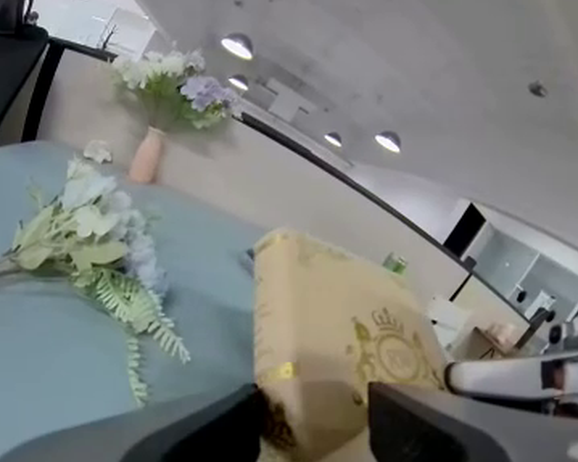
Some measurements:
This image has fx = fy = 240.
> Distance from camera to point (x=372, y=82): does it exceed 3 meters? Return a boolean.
True
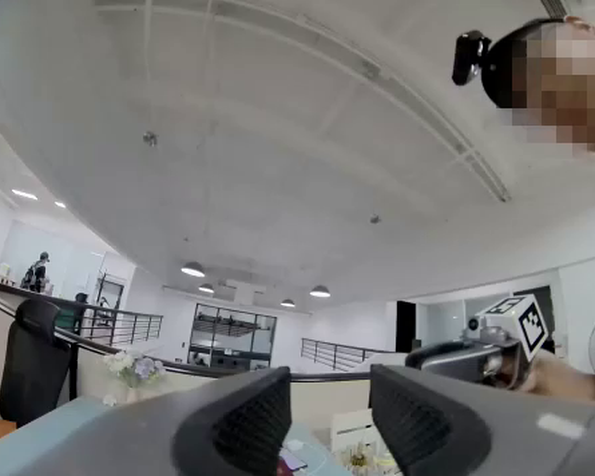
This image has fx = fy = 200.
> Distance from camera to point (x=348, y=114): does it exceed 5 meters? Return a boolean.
False
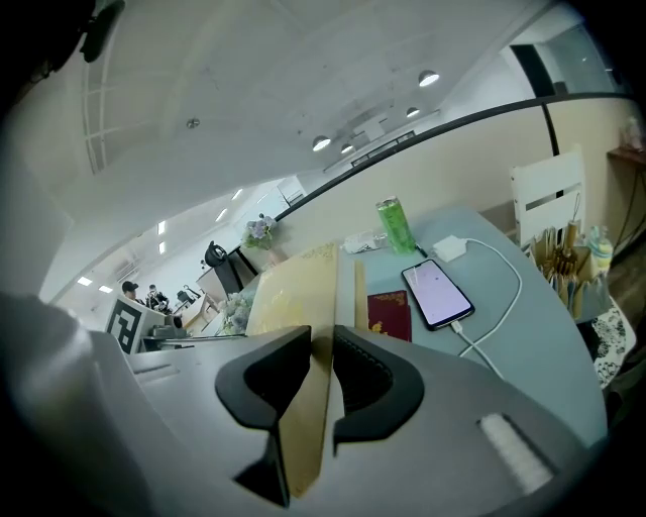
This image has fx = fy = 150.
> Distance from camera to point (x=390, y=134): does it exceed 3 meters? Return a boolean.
True
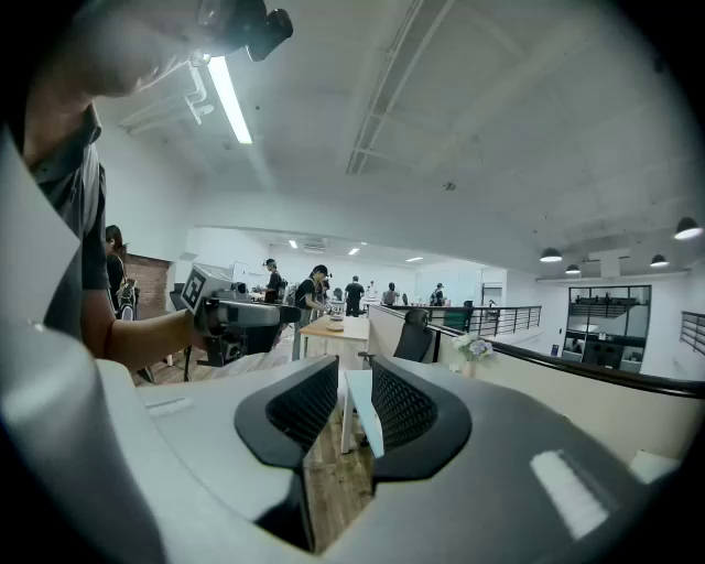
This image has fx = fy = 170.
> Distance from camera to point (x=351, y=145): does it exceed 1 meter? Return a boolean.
True
